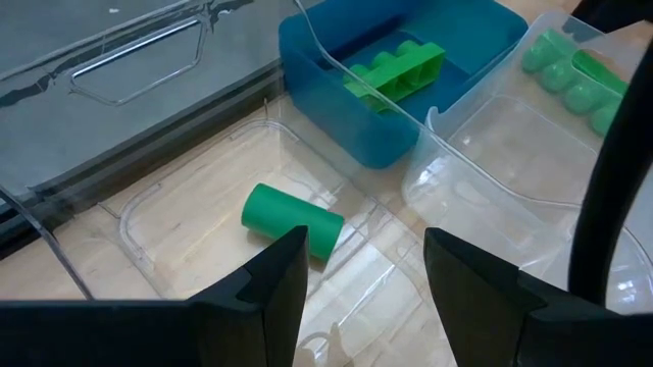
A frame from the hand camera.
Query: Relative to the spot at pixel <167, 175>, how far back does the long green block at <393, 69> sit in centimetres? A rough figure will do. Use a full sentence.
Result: Taking the spot at pixel <167, 175> as the reference, the long green block at <393, 69> is farther away by 4cm.
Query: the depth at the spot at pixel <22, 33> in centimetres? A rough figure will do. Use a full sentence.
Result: Looking through the camera, the spot at pixel <22, 33> is about 27cm away.
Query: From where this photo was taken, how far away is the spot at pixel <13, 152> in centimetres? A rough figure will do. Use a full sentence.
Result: In camera coordinates, the spot at pixel <13, 152> has a depth of 19cm.
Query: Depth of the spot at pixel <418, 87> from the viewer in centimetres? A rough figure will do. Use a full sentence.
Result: The z-distance from the camera to the spot at pixel <418, 87> is 31cm.
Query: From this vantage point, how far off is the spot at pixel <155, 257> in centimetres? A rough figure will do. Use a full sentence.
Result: The spot at pixel <155, 257> lies at roughly 22cm from the camera.
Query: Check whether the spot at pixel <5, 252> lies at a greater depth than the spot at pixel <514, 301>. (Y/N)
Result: Y
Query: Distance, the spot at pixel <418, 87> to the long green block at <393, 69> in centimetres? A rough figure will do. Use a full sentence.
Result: The spot at pixel <418, 87> and the long green block at <393, 69> sit about 4cm from each other.
